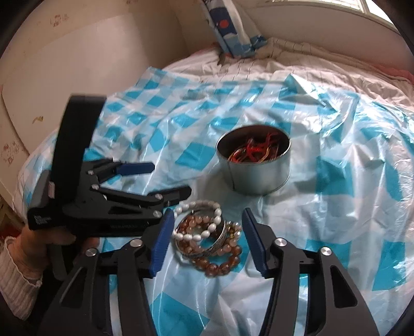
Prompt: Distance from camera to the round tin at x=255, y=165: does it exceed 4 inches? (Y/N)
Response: Y

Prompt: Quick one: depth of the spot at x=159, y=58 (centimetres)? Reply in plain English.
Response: The spot at x=159, y=58 is at a depth of 85.4 centimetres.

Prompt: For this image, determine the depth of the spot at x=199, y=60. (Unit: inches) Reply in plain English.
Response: The range from the camera to the spot at x=199, y=60 is 26.6 inches.

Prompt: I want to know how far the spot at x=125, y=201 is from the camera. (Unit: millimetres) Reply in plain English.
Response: The spot at x=125, y=201 lies at roughly 121 millimetres from the camera.

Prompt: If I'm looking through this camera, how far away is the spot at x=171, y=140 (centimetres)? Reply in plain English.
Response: Along the camera's viewing axis, the spot at x=171, y=140 is 31.9 centimetres out.

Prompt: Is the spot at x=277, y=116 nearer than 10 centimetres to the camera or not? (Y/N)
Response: N

